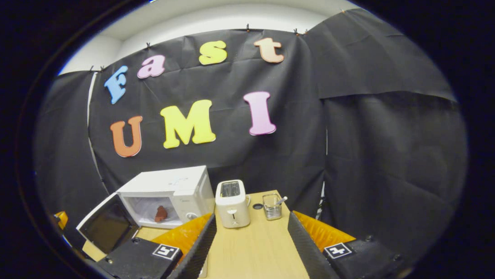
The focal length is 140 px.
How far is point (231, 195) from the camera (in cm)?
58.2
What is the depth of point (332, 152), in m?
0.830
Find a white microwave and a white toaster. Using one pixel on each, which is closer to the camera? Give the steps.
White microwave: at (175, 190), depth ≈ 47.1 cm
White toaster: at (231, 204), depth ≈ 53.2 cm
Depths: 47.1 < 53.2
Answer: white microwave
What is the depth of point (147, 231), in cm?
49.5
